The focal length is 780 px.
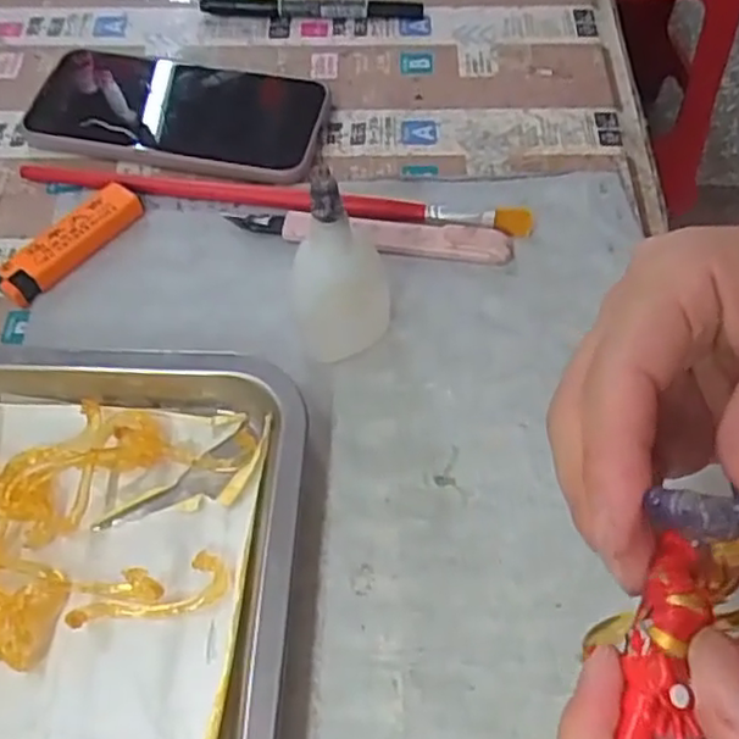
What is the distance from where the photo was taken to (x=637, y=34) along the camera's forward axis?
1.321 metres

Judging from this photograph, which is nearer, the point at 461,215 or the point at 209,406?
the point at 209,406

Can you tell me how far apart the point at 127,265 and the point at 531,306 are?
201 millimetres

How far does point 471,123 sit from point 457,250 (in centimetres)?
10.1

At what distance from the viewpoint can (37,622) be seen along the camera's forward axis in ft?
0.959

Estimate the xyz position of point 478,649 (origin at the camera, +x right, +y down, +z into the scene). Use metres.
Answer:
(0.041, 0.104, 0.290)

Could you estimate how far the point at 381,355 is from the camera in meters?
0.359

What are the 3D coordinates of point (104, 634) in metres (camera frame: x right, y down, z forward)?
(-0.100, 0.100, 0.294)

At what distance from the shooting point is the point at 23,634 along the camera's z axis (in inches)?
11.35

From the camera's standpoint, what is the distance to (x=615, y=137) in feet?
1.435

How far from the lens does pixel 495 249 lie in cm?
38.1

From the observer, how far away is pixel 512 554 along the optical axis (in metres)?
0.309

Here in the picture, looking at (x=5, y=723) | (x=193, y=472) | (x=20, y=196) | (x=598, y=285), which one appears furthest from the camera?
(x=20, y=196)

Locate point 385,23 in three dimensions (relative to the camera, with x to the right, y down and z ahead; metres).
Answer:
(0.010, -0.216, 0.489)

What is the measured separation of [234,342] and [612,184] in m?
0.215

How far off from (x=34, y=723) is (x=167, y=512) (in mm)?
87

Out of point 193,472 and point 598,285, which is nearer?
point 193,472

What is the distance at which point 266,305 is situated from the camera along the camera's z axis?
1.228 feet

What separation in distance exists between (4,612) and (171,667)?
64 mm

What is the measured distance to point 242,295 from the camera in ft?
1.245

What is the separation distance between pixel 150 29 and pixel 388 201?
21.7cm

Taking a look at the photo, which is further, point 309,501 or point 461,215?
point 461,215

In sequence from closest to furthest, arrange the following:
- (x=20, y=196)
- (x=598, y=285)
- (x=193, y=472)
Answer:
(x=193, y=472) < (x=598, y=285) < (x=20, y=196)
